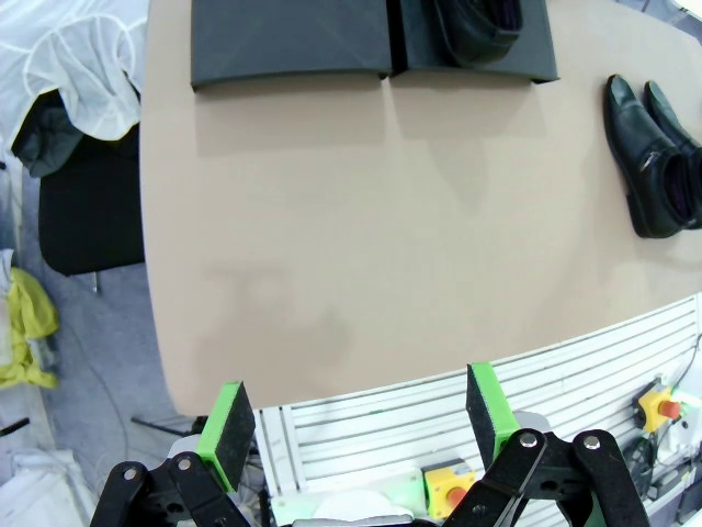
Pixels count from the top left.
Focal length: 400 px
more distant: the surface at (x=129, y=399) or the surface at (x=36, y=97) = The surface at (x=129, y=399).
closer to viewer the surface at (x=197, y=64) vs the surface at (x=635, y=376) = The surface at (x=197, y=64).
the surface at (x=255, y=267) depth estimate = 42.3 centimeters.
